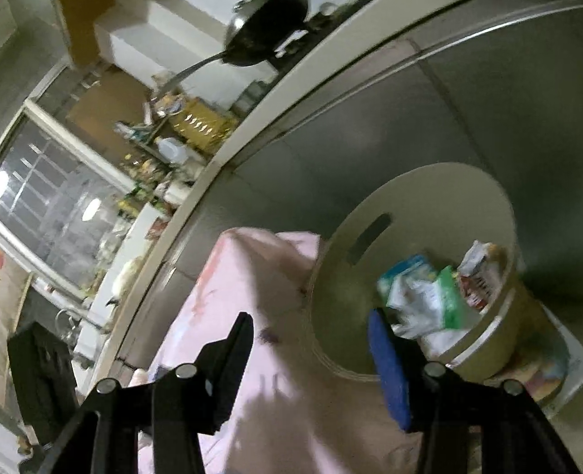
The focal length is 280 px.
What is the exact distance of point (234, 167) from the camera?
0.87 meters

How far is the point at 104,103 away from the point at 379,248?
164.5 centimetres

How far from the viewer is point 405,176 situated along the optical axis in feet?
0.90

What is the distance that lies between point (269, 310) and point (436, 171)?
0.22m

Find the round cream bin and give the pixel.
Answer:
[481, 338]

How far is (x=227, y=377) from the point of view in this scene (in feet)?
0.27

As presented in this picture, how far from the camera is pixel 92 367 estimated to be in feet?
3.20

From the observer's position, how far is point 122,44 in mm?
907

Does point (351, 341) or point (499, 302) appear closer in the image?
point (499, 302)

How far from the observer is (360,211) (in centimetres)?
31.6

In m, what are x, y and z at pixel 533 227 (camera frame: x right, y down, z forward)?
(0.381, -0.020, 0.318)

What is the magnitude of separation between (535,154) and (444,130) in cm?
12.5

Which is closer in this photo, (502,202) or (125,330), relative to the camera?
(502,202)

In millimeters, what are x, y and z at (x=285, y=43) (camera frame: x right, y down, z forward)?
(-25, -526, 626)

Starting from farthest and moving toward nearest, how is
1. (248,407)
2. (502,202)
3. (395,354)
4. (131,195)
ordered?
(131,195), (248,407), (502,202), (395,354)

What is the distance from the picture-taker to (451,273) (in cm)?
23.9

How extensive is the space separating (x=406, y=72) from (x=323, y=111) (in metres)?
0.17

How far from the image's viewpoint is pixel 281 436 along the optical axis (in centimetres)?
16.6
